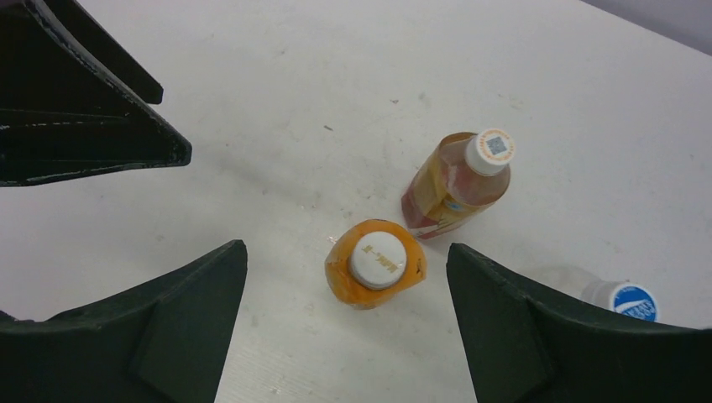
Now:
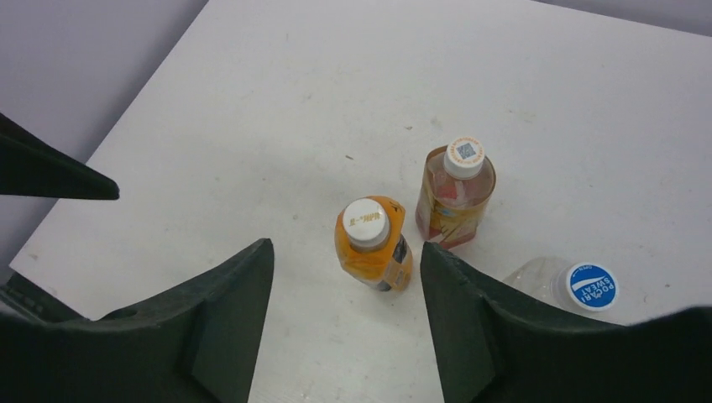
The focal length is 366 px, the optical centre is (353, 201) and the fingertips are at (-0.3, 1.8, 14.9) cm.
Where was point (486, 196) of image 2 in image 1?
[500, 193]
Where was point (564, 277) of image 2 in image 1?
[605, 296]
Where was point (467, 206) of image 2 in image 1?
[479, 202]
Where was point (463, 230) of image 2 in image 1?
[460, 222]
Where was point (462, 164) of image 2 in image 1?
[491, 161]
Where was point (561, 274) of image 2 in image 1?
[599, 290]
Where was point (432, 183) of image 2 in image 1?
[447, 175]
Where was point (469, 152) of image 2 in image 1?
[500, 147]
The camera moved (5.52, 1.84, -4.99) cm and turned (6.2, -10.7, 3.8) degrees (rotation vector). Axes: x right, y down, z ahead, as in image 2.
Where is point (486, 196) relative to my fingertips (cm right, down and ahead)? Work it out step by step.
Same point in image 1: (500, 193)
Lens distortion: small
Corrected for the turn = (500, 193) rotated by (-6.2, 10.7, -3.8) degrees = (588, 221)
Parallax in x = 588 − 486 = 102 px
Pixels from centre = 588 − 353 = 235 px
Depth = (focal length × move right − pixels from centre × move ahead) ÷ parallax = (366 × 5.52 − 235 × (-4.99)) ÷ 102 = (2020.32 − (-1172.65)) ÷ 102 = 3192.97 ÷ 102 = 31.3 cm
Right of the camera = (x − centre x) × depth ÷ focal length = (486 − 353) × 31.3 ÷ 366 = 11.4 cm
Down from the camera = (y − centre y) × depth ÷ focal length = (196 − 201) × 31.3 ÷ 366 = -0.4 cm
From the fingertips = (right, down, depth) − fingertips = (11.4, -0.4, 31.3) − (-0.3, 1.8, 14.9) = (11.7, -2.2, 16.4) cm
Would the fingertips close on that exact spot? no
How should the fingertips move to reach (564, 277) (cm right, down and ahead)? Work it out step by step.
Same point in image 1: (605, 296)
Lens distortion: small
Corrected for the turn = (605, 296) rotated by (-6.2, 10.7, -3.8) degrees = (744, 337)
Parallax in x = 744 − 564 = 180 px
Pixels from centre = 744 − 353 = 391 px
Depth = (focal length × move right − pixels from centre × move ahead) ÷ parallax = (366 × 5.52 − 391 × (-4.99)) ÷ 180 = (2020.32 − (-1951.09)) ÷ 180 = 3971.41 ÷ 180 = 22.1 cm
Right of the camera ≈ 12.9 cm
Down from the camera ≈ 4.7 cm
From the fingertips = (right, down, depth) − fingertips = (12.9, 4.7, 22.1) − (-0.3, 1.8, 14.9) = (13.2, 2.9, 7.2) cm
Would the fingertips close on that exact spot? no
